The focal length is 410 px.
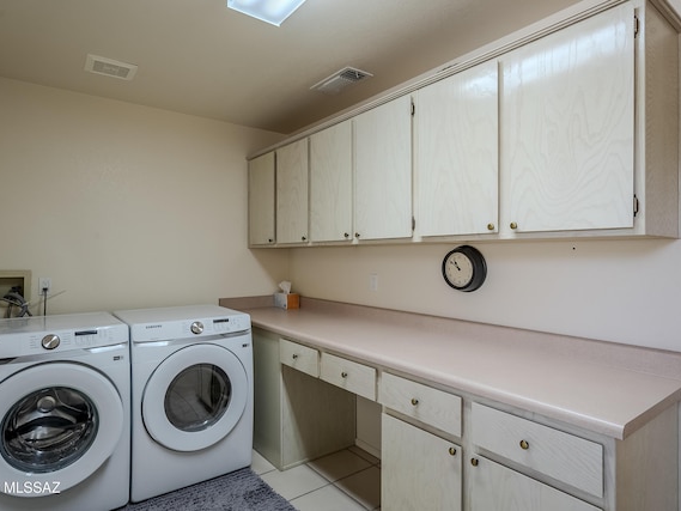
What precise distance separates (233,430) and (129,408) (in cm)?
60

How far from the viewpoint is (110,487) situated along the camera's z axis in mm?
2075

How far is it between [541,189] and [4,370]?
7.80 ft

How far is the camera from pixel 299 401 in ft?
8.46

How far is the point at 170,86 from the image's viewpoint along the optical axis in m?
2.58

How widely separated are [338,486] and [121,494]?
114 centimetres

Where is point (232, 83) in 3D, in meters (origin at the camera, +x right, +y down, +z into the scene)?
(-0.66, -1.06, 2.52)

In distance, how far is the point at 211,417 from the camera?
241cm

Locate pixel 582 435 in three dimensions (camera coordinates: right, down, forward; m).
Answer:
(0.68, 0.50, 1.15)

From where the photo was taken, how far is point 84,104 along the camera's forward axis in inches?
107

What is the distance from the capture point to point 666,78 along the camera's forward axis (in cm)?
140

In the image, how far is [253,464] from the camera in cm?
256

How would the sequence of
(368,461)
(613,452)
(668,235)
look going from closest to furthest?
(613,452) < (668,235) < (368,461)

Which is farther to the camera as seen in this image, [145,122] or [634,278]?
[145,122]

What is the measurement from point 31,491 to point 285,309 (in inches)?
73.4

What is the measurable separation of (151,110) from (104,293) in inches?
52.7

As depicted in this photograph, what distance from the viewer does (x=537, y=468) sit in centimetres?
123

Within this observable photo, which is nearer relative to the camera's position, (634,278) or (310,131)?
(634,278)

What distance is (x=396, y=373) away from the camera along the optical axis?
67.1 inches

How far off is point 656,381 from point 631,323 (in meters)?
0.22

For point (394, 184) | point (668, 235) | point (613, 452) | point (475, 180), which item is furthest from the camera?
point (394, 184)

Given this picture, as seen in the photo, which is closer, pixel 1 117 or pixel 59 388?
pixel 59 388

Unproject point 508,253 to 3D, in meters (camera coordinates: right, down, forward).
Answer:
(0.81, -0.01, 1.98)
